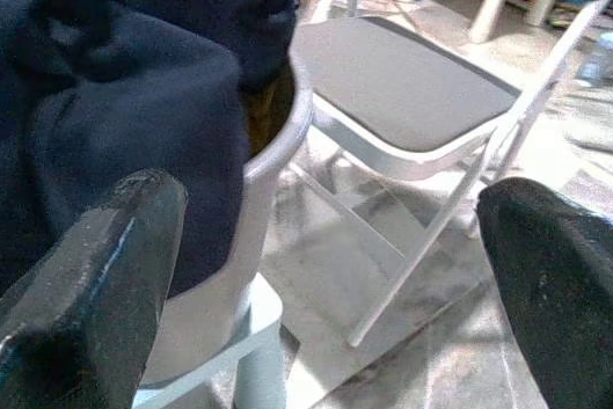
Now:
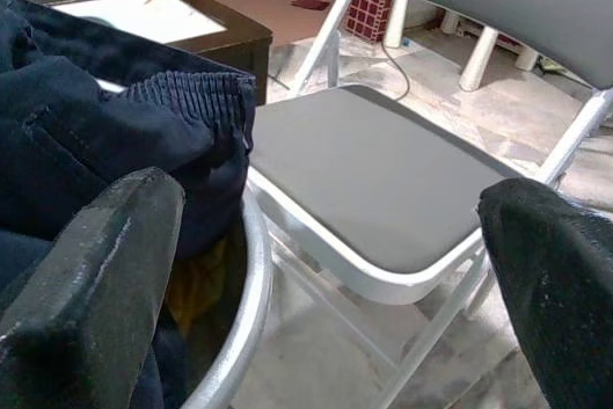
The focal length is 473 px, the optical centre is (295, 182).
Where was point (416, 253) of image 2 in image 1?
[426, 137]
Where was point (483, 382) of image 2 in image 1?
[481, 287]
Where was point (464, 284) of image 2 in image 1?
[466, 178]
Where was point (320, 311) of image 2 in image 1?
[334, 227]
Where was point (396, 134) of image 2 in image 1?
[410, 55]
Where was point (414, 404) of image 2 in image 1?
[417, 302]
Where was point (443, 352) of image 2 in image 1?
[445, 263]
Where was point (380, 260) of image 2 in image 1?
[396, 141]
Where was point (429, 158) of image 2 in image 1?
[439, 73]
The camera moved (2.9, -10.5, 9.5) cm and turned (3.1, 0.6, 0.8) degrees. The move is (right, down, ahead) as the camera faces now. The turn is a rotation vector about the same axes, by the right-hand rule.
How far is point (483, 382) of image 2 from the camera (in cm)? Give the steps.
In image 1: (481, 287)
Lens distortion: small
Without the rotation = (481, 287) rotated by (-3.1, -0.6, -0.8) degrees = (479, 311)
Parallax in y = 311 - 382 = -71 px
Pixels from centre = 311 - 182 = 129 px
Depth = (focal length * move down - pixels from centre * move ahead) / parallax = (473 * (-10.5) - 129 * 9.5) / (-71) = (-4966.5 - 1225.5) / (-71) = -6192 / (-71) = 87.2 cm
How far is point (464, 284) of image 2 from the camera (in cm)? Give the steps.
In image 1: (466, 178)
Lens distortion: small
Without the rotation = (466, 178) rotated by (-3.1, -0.6, -0.8) degrees = (461, 201)
Parallax in y = 201 - 284 = -83 px
Pixels from centre = 201 - 182 = 19 px
Depth = (focal length * move down - pixels from centre * move ahead) / parallax = (473 * (-10.5) - 19 * 9.5) / (-83) = (-4966.5 - 180.5) / (-83) = -5147 / (-83) = 62.0 cm
